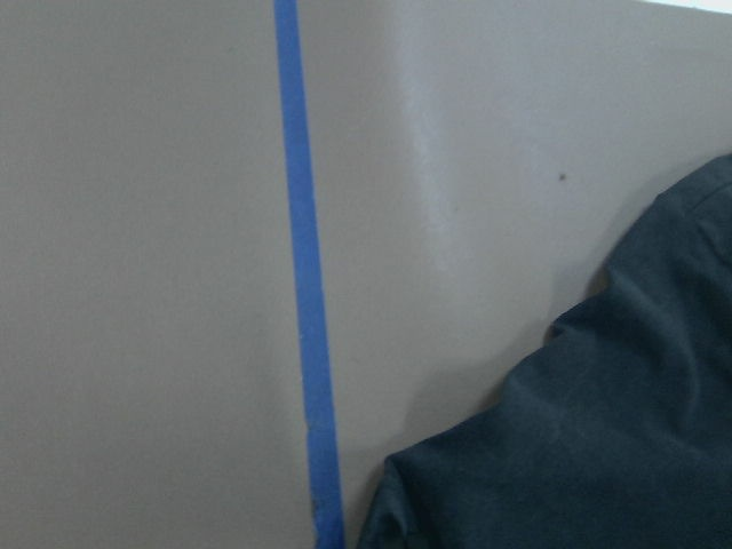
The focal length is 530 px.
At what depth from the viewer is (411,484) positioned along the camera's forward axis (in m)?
0.17

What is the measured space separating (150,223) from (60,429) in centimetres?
7.2

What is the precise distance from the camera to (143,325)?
17.4 centimetres

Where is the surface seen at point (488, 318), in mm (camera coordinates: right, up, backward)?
(48, -16, -207)

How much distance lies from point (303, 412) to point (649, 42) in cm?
27.2

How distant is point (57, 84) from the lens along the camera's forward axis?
0.20 meters

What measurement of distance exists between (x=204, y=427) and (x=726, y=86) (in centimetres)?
32.2

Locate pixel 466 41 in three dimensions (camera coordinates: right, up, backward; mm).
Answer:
(48, 113, -255)

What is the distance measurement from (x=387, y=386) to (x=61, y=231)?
0.400ft

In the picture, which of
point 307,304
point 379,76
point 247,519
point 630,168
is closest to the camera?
point 247,519

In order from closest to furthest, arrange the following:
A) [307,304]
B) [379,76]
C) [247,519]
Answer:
[247,519], [307,304], [379,76]

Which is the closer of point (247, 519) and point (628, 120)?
point (247, 519)

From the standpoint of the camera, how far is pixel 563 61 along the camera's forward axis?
0.27m

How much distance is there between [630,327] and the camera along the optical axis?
21.3 cm

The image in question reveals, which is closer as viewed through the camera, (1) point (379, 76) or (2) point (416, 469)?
(2) point (416, 469)

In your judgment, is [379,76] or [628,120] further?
[628,120]

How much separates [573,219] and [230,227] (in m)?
0.15

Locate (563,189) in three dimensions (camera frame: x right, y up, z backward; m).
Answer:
(0.088, 0.040, -0.239)

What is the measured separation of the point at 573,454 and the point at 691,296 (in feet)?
0.31

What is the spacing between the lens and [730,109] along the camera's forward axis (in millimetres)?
289

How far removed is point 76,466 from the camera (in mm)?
155

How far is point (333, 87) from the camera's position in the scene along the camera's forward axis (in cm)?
22.6

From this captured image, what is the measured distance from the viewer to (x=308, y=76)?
8.83 inches
